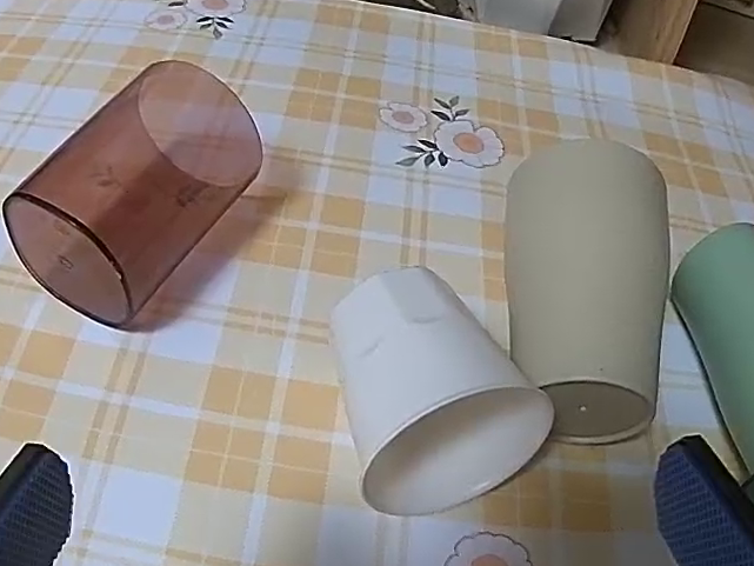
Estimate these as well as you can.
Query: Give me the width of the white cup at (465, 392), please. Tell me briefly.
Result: It's about 2 inches across.
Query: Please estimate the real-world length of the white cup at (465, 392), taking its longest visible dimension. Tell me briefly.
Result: Best guess, 3 inches.
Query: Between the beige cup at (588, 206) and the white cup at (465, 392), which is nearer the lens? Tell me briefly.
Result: the white cup
